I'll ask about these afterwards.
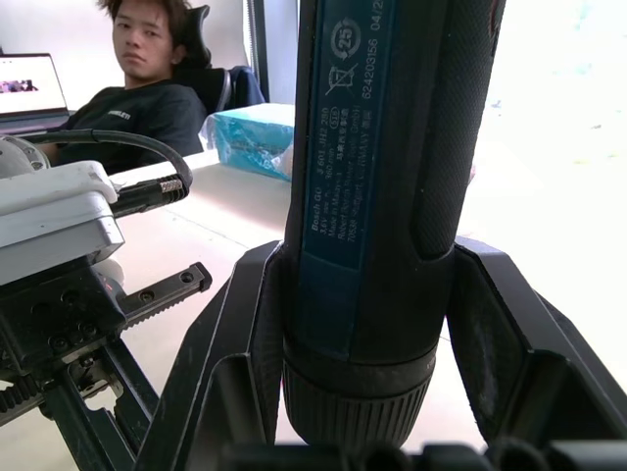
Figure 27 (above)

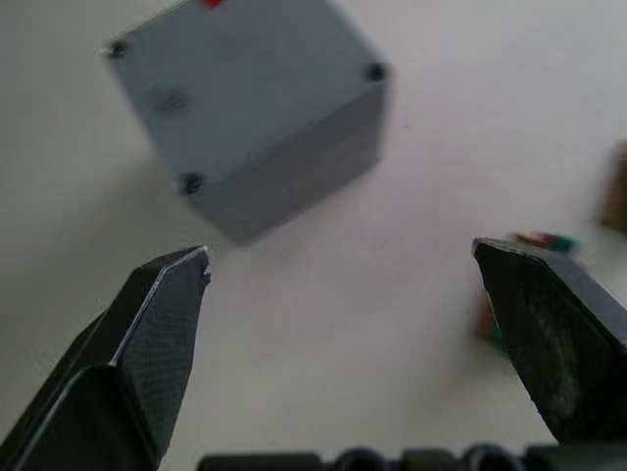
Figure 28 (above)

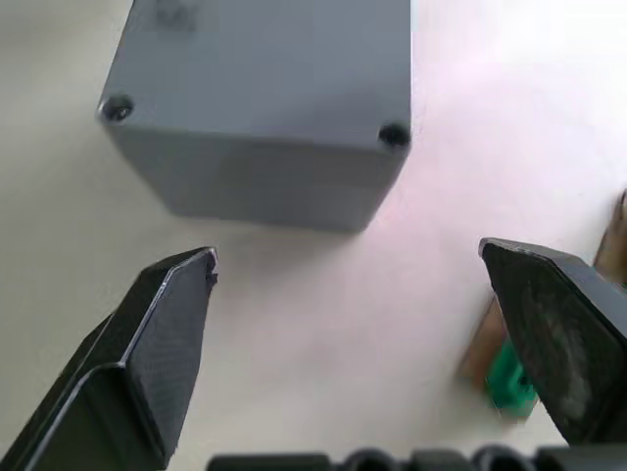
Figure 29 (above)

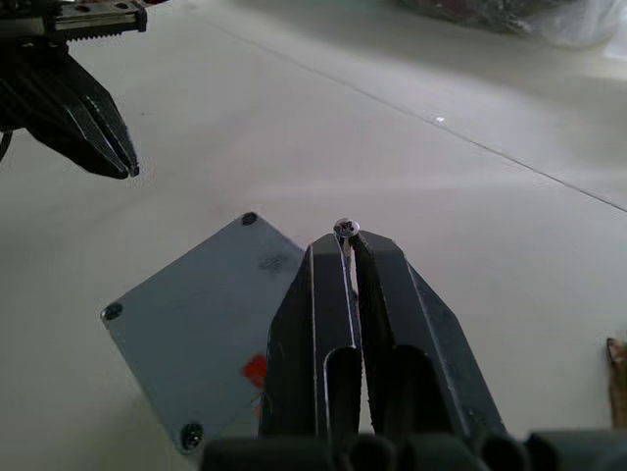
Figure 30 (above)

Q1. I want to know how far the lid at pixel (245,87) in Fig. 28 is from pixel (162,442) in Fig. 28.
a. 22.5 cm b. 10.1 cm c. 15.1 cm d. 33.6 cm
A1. b

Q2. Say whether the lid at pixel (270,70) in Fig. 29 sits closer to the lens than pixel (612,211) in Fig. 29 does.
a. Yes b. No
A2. a

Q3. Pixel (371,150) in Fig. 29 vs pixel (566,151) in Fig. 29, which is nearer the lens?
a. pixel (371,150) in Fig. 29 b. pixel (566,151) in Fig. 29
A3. a

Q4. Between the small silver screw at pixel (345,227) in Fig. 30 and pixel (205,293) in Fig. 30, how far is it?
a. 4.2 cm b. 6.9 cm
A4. b

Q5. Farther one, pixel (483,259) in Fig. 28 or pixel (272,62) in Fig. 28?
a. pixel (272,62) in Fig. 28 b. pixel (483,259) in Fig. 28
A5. a

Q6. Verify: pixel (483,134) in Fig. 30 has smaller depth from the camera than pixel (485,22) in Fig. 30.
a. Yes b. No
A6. a

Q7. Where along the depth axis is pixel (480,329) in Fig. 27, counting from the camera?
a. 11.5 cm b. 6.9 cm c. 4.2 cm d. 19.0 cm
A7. b

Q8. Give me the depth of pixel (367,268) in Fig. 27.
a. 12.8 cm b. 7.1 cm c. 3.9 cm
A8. b

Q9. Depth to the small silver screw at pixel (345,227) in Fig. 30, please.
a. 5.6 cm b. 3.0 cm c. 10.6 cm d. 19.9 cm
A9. c

